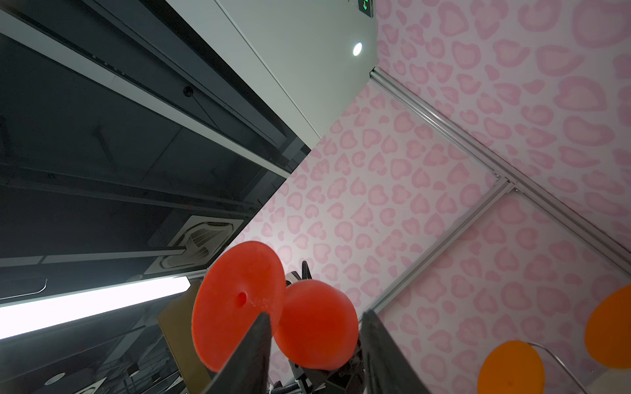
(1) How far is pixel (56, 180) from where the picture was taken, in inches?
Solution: 61.2 inches from the camera.
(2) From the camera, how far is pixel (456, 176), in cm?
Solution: Its depth is about 70.7 centimetres.
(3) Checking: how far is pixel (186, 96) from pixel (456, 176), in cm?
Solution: Roughly 251.5 centimetres.
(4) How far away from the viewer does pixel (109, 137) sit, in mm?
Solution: Close to 2076 millimetres.
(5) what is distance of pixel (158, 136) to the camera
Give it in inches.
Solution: The camera is 93.5 inches from pixel (158, 136).
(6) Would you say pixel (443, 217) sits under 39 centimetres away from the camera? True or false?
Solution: false
